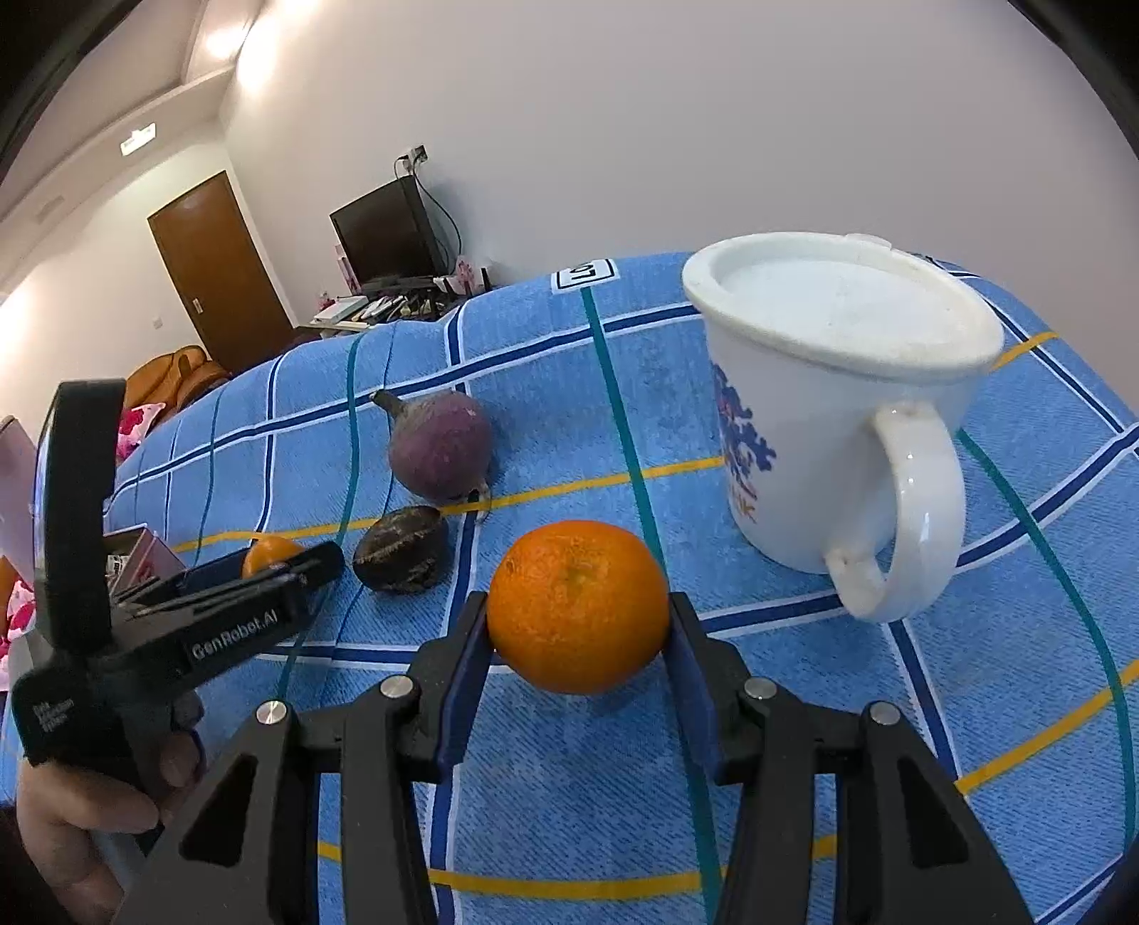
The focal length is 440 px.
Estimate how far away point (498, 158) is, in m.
1.109
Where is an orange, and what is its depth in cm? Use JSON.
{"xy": [579, 607], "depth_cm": 9.5}
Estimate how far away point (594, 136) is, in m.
0.896
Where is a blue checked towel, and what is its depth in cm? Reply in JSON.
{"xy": [878, 676], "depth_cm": 10.8}
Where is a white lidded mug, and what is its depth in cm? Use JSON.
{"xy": [841, 420], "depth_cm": 8.9}
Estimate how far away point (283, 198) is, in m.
2.080
